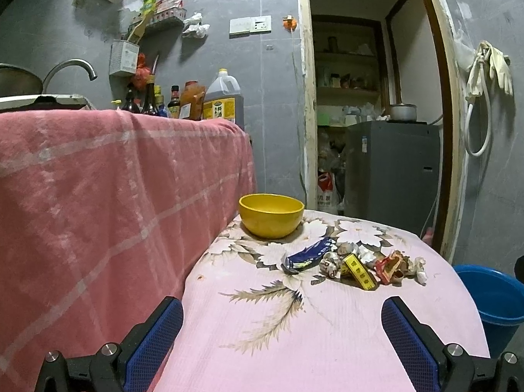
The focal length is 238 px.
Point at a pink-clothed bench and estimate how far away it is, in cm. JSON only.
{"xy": [298, 376], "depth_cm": 18.8}
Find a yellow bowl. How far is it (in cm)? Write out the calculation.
Location: (271, 216)
Edges: (239, 213), (302, 220)
Size in pixels = sqrt((302 - 239)^2 + (220 - 213)^2) = 63 px
Physical size ≈ 12.5 cm
Depth = focal length * physical size / size in pixels = 238 * 12.5 / 63 = 47.2 cm
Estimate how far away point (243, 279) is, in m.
0.32
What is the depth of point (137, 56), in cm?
63.0
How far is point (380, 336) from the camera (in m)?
0.23
